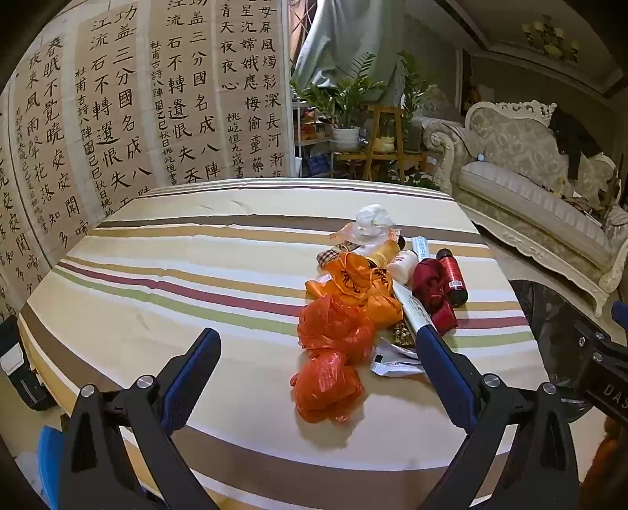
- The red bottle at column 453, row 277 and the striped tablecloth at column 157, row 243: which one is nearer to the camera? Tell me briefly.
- Looks like the red bottle.
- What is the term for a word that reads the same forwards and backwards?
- A word that reads the same in both directions is called a palindrome.
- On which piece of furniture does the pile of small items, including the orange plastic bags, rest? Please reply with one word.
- Table
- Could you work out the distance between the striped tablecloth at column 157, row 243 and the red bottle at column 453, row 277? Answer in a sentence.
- It's about 37.3 centimetres.
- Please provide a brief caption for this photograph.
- Robotic grippers facing assorted items indoors
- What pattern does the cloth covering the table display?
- Multicoloured stripes
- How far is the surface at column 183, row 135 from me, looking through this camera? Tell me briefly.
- Roughly 72.7 centimetres.
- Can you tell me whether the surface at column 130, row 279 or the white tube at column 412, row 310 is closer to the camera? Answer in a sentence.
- The white tube at column 412, row 310 sits closer.
